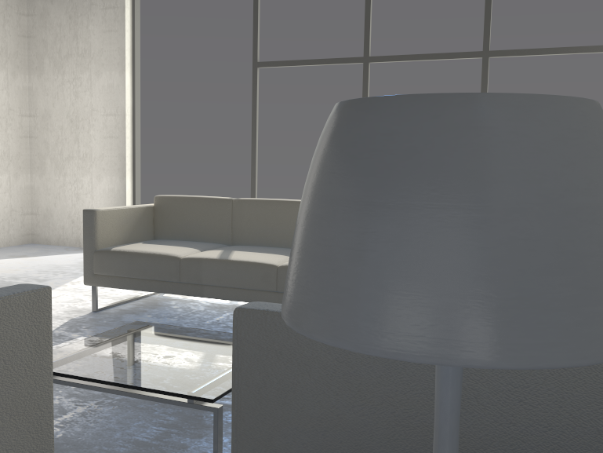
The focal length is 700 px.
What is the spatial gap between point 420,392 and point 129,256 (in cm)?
285

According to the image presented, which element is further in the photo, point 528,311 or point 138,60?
point 138,60

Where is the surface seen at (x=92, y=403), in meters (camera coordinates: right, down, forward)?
(-0.75, 0.64, 2.46)

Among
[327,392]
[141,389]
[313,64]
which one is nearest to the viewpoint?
[327,392]

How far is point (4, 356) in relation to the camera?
137 centimetres

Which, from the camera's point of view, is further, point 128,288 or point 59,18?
point 59,18

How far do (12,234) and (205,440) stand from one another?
17.7ft

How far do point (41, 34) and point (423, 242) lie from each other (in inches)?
281

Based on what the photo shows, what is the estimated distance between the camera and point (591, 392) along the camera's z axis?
111 centimetres

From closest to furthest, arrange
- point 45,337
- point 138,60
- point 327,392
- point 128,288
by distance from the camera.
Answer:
1. point 327,392
2. point 45,337
3. point 128,288
4. point 138,60

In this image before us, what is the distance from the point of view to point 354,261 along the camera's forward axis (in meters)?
0.59

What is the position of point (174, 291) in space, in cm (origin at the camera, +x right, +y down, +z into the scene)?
(-69, 35, 374)

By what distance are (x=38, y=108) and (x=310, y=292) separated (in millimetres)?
6977

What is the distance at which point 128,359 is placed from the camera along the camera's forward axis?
2354mm

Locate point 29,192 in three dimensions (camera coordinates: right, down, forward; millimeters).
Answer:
(-2809, -348, 7067)

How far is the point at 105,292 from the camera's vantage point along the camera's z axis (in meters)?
4.56

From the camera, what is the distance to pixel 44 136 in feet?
22.8

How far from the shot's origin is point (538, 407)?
44.9 inches

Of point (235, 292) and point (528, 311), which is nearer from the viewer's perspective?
point (528, 311)

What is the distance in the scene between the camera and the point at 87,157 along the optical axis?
6772 mm

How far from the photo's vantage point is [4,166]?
6.73 m

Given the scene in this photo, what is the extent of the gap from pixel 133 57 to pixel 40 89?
1.09 m

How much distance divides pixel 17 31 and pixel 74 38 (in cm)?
62
